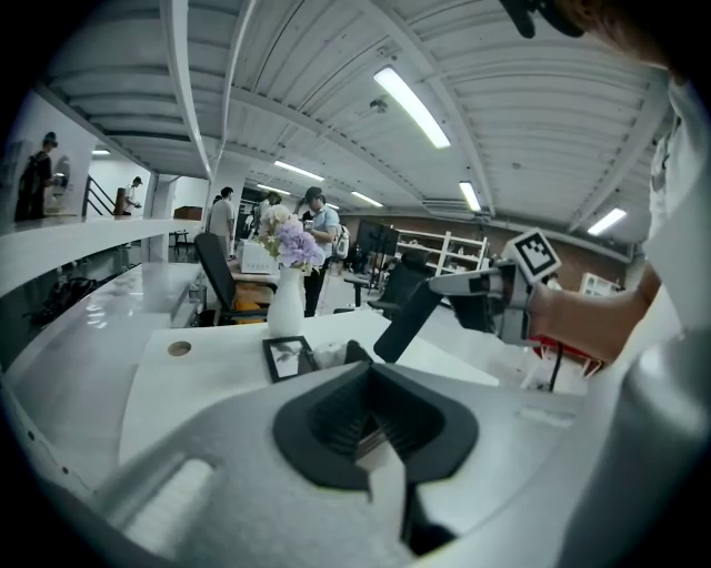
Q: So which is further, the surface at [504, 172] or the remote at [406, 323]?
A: the surface at [504, 172]
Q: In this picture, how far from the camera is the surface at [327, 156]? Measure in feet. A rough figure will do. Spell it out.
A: ten feet
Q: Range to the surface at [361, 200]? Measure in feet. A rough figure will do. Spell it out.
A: seventeen feet
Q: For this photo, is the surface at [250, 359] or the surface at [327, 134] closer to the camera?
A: the surface at [250, 359]
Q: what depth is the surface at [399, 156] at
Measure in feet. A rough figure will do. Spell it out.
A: nine feet
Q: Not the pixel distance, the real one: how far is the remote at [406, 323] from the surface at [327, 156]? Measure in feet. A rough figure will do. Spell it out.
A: fourteen feet
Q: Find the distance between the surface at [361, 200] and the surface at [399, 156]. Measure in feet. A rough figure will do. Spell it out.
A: eight feet
